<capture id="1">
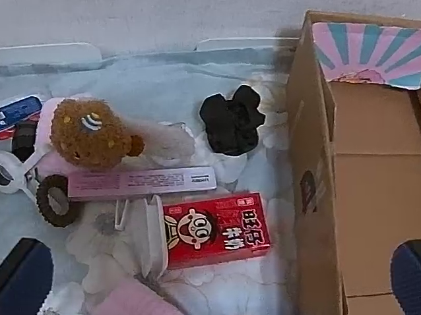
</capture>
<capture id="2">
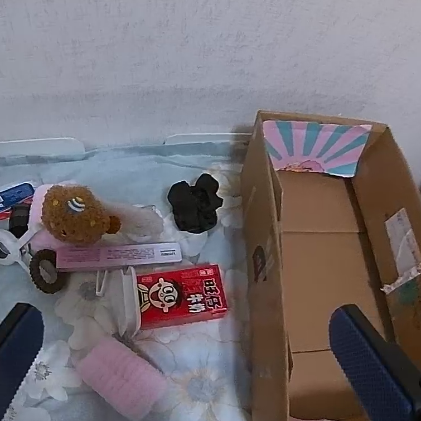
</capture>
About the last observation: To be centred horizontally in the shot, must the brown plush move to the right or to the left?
Right
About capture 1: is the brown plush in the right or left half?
Left
